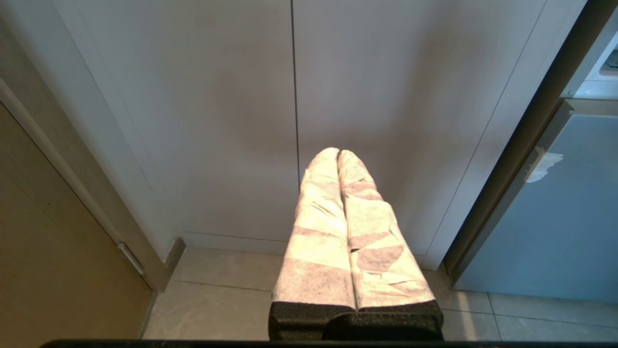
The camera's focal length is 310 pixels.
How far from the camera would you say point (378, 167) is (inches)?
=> 34.9 inches
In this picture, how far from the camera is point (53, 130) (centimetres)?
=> 62.9 centimetres
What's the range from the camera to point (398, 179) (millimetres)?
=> 910 millimetres
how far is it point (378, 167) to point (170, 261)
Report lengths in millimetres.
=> 878 millimetres
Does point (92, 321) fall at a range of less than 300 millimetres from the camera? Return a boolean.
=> false
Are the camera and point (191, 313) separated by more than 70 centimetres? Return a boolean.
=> true
